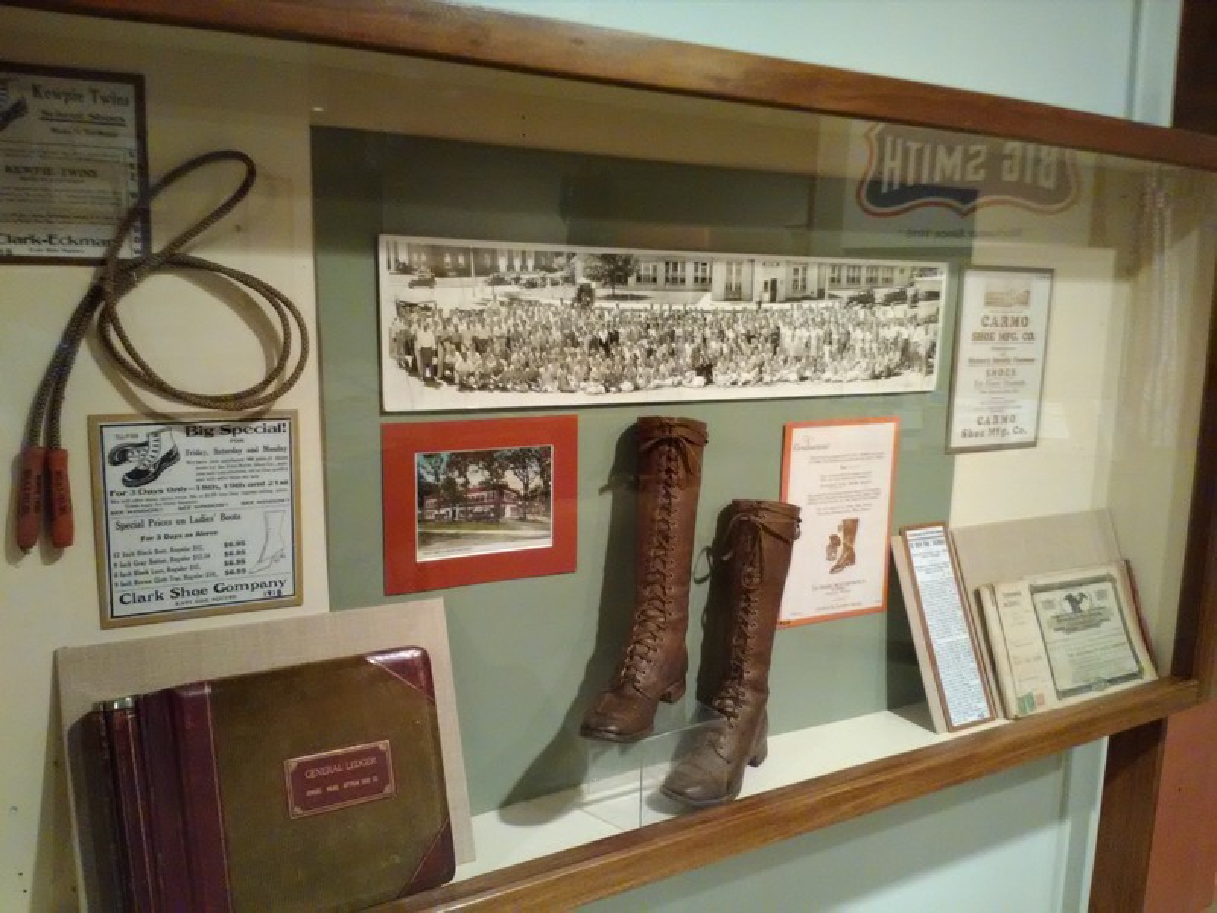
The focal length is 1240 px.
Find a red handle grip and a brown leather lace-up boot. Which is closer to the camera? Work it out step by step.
Red handle grip: pixel (31, 496), depth ≈ 130.6 cm
Brown leather lace-up boot: pixel (656, 582), depth ≈ 161.7 cm
Depths: 130.6 < 161.7
Closer: red handle grip
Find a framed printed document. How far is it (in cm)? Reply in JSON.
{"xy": [195, 515], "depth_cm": 139.0}
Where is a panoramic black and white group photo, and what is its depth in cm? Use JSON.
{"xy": [644, 323], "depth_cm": 161.7}
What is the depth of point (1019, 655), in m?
1.906
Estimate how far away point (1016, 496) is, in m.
2.004
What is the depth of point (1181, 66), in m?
1.997
